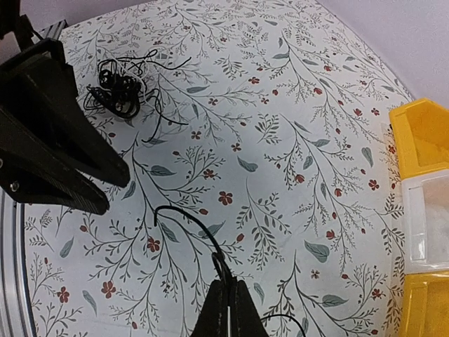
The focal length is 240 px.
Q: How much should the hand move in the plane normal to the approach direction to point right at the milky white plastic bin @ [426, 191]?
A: right by 26.2 centimeters / down by 4.2 centimeters
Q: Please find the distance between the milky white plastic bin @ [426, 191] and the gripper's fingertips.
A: roughly 29.8 centimeters
